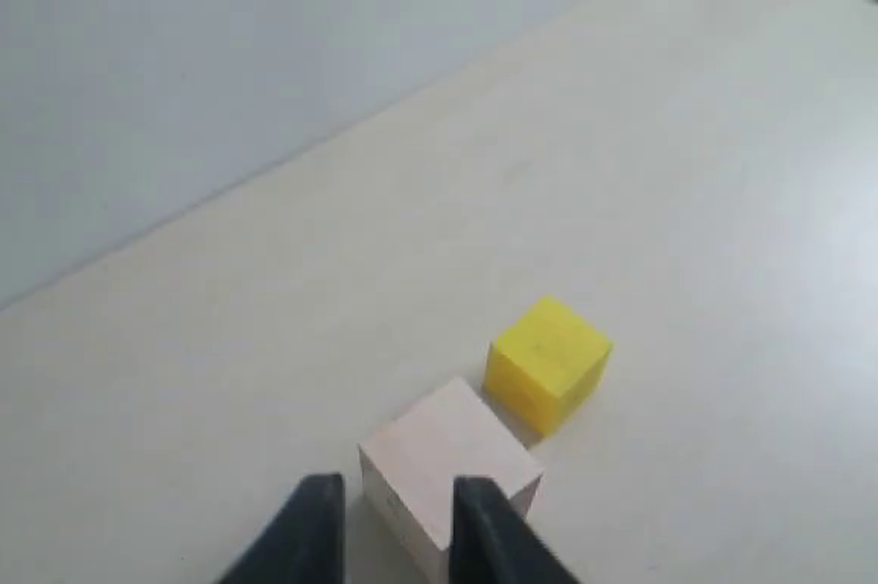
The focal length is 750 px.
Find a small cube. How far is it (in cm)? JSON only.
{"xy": [449, 437], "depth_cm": 45.2}
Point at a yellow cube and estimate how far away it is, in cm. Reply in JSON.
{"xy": [547, 361], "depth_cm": 50.3}
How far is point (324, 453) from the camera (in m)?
0.534
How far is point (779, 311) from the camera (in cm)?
59.9
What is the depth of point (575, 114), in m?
0.725
